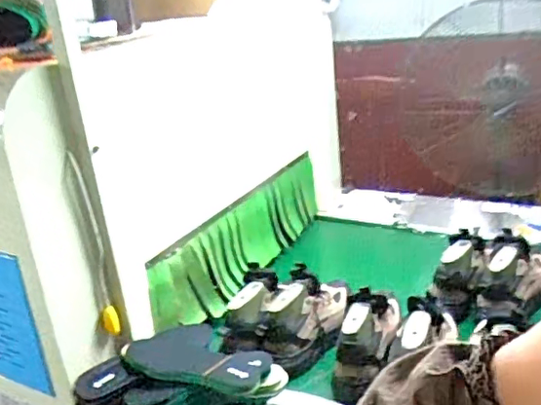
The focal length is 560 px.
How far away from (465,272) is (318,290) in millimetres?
328

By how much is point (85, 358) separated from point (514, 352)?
34.32 inches

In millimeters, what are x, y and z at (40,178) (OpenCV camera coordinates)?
(-386, -40, 934)

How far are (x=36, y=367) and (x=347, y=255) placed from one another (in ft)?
3.333

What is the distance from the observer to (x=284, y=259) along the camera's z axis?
1696mm

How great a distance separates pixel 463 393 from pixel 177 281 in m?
0.972

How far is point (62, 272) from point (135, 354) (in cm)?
21.5

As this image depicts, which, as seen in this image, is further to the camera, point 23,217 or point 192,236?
point 192,236

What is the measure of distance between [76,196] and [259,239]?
0.709 m

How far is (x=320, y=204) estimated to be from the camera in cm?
193.9

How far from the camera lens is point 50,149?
91.9 cm

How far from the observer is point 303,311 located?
1215mm

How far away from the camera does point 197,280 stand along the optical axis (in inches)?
52.30

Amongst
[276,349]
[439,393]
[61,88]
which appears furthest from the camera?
[276,349]

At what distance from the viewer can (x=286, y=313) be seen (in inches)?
47.03

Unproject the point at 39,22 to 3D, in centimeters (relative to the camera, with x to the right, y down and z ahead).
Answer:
(-45.6, -35.5, 109.2)

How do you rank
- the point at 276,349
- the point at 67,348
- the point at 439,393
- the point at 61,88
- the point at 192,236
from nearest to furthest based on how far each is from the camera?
the point at 439,393 → the point at 61,88 → the point at 67,348 → the point at 276,349 → the point at 192,236

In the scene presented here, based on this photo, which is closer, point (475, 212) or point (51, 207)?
point (51, 207)

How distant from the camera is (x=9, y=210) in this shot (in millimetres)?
937

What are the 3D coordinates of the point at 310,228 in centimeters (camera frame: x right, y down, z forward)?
(12.7, 8.2, 179.6)

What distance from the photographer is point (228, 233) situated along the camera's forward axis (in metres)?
1.436

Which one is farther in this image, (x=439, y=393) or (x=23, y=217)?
(x=23, y=217)

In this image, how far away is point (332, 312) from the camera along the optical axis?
125.9 centimetres
